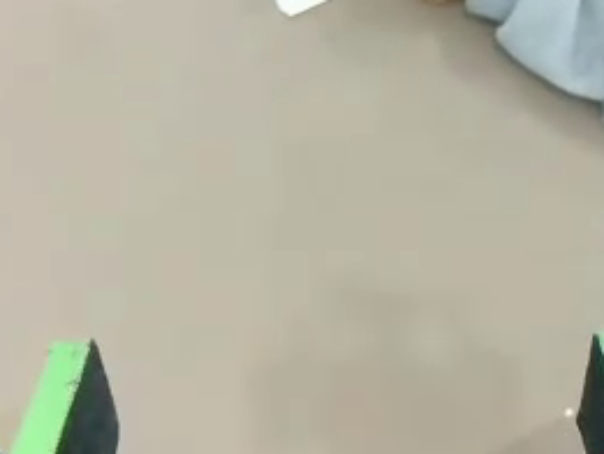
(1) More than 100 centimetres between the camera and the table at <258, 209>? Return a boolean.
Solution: False
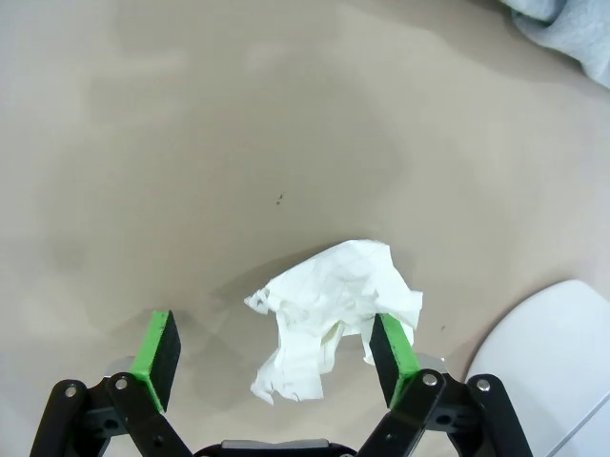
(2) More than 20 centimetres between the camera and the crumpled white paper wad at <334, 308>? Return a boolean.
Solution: False
